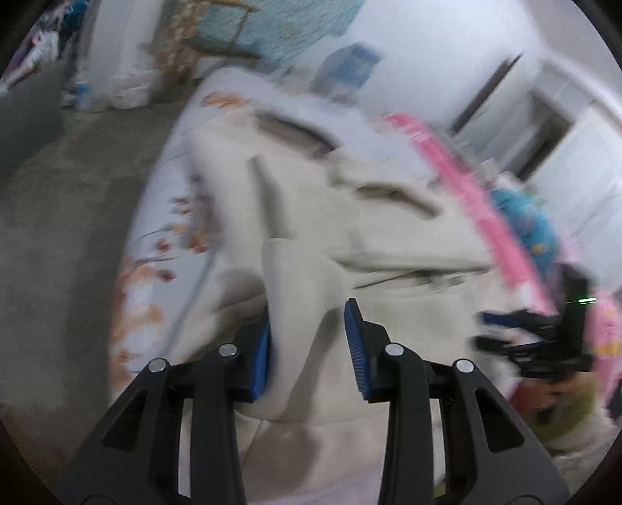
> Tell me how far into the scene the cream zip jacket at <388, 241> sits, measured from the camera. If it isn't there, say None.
about 222mm
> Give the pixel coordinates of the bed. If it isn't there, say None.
<155, 217>
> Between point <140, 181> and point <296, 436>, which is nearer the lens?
point <296, 436>
